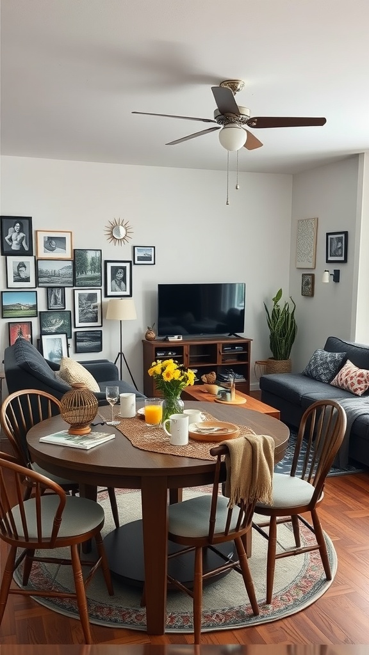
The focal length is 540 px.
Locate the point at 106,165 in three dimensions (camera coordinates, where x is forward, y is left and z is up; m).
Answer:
(5.98, 0.86, 1.78)

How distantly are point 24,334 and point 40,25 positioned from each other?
3652 mm

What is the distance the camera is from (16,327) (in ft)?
18.9

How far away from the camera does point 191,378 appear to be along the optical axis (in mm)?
2693

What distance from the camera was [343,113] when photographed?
409cm

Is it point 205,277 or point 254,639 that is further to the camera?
point 205,277

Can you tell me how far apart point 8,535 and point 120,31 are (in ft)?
7.90

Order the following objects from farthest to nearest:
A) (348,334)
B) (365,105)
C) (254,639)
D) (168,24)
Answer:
1. (348,334)
2. (365,105)
3. (168,24)
4. (254,639)

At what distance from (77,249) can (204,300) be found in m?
1.57

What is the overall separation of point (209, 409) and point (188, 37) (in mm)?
1986

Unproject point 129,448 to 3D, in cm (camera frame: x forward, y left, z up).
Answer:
(238, 24, -53)

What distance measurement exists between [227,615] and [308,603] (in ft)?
1.28

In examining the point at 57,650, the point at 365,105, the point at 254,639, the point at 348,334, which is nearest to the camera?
the point at 57,650

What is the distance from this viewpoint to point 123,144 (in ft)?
16.6

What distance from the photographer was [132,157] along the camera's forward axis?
5.69 meters

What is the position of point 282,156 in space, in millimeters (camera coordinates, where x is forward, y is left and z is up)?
(5641, -1022, 1781)

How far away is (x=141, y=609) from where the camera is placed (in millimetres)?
2436

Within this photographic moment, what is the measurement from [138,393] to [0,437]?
1.39 m

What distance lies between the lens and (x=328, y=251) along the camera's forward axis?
6.11 meters

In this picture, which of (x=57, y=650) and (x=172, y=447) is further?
(x=172, y=447)

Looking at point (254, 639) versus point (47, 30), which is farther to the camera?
point (47, 30)

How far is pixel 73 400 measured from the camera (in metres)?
2.53

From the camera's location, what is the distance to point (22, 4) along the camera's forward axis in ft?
8.02
